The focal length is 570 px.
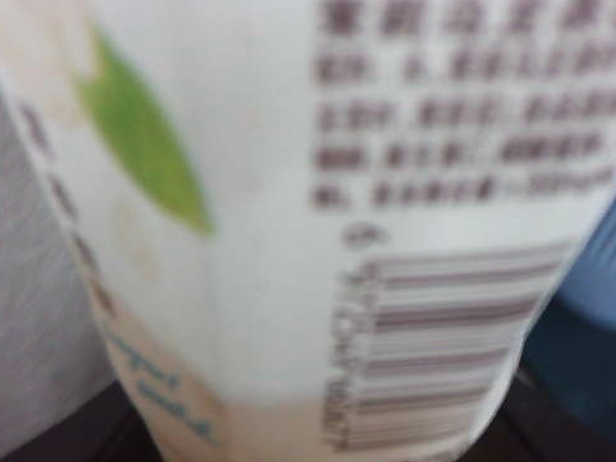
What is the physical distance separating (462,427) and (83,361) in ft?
0.50

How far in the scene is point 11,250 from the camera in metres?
0.22

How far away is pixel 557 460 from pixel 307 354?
0.04 m

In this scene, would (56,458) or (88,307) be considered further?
(88,307)

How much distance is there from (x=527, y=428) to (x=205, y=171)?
0.204 feet

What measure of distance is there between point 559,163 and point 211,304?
0.03 metres

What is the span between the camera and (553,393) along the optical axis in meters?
0.18

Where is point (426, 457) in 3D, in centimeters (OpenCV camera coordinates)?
(1.5, 2.9, 7.5)

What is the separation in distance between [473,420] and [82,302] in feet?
0.55

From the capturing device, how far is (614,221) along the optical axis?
15.7cm

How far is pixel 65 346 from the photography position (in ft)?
0.65

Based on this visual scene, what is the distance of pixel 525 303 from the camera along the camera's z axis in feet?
0.20

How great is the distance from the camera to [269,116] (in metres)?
0.04

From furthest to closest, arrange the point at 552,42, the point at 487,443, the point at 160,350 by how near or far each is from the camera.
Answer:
1. the point at 487,443
2. the point at 160,350
3. the point at 552,42

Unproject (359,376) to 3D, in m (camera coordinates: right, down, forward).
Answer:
(0.005, 0.015, 0.061)

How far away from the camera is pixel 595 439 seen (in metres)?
0.08

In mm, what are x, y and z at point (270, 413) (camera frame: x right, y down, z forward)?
(-4, 20, 64)

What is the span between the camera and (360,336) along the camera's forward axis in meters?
0.06

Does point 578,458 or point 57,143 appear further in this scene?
point 578,458

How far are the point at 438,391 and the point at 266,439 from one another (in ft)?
0.07

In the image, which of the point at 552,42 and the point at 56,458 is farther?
the point at 56,458

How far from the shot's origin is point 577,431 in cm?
8.1

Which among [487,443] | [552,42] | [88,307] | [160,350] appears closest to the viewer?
[552,42]
